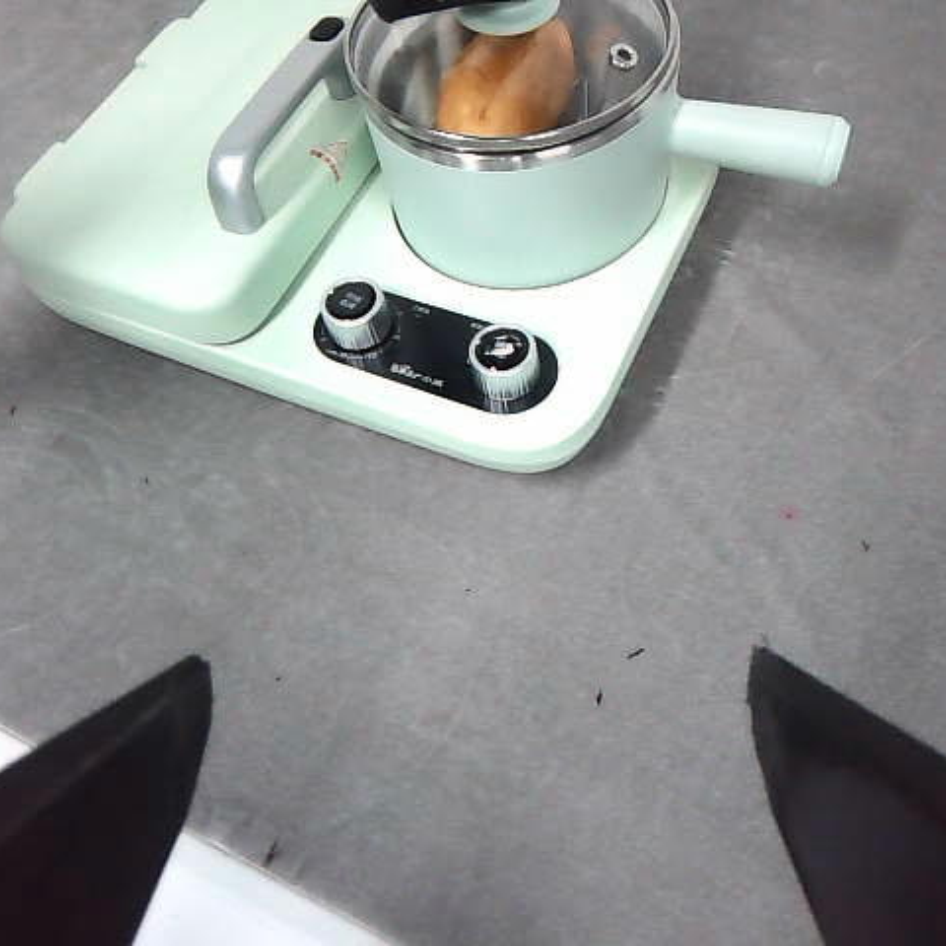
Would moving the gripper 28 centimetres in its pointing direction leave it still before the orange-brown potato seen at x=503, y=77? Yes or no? yes
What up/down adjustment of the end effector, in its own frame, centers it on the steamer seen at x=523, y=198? For the arm to point straight at the steamer seen at x=523, y=198, its up/down shift in the tool frame is 4.1 centimetres up.
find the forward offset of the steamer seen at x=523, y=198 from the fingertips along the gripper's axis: For the fingertips to be even with the steamer seen at x=523, y=198, the arm must advance 32.5 centimetres.
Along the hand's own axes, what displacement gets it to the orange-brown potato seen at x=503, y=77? The hand-frame displacement from the fingertips to the orange-brown potato seen at x=503, y=77 is 1.1 centimetres to the right, 9.3 centimetres up and 36.2 centimetres forward.
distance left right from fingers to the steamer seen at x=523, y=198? Seen from the wrist camera, the steamer seen at x=523, y=198 is offset from the fingertips by 2.0 centimetres to the right.
